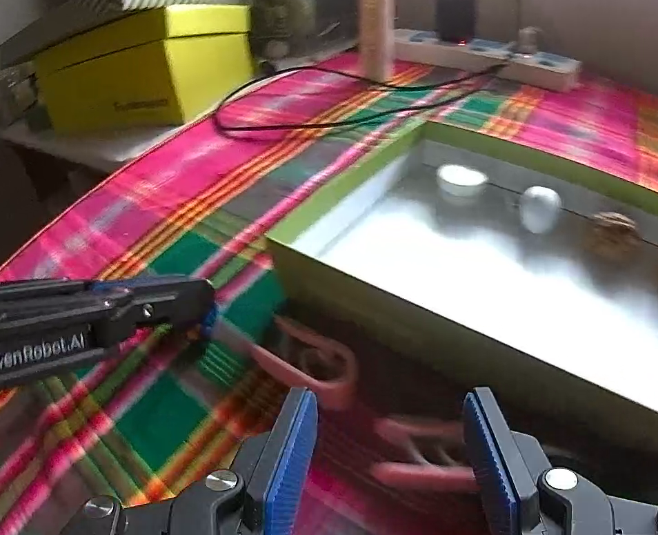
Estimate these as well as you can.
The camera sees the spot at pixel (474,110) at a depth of 34.6cm.
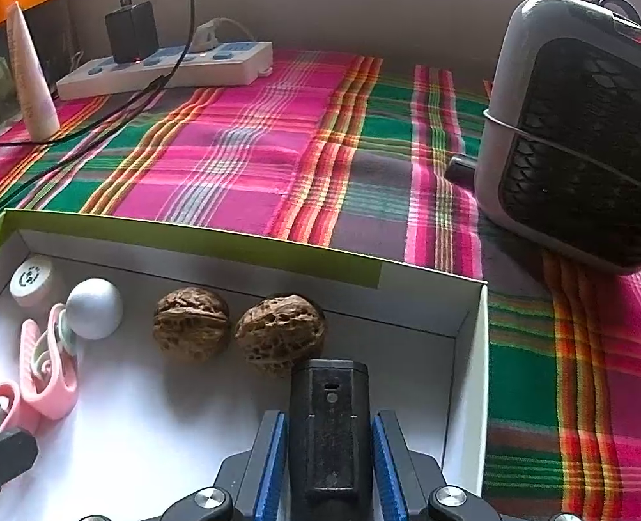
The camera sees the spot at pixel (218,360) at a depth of 14.4cm.
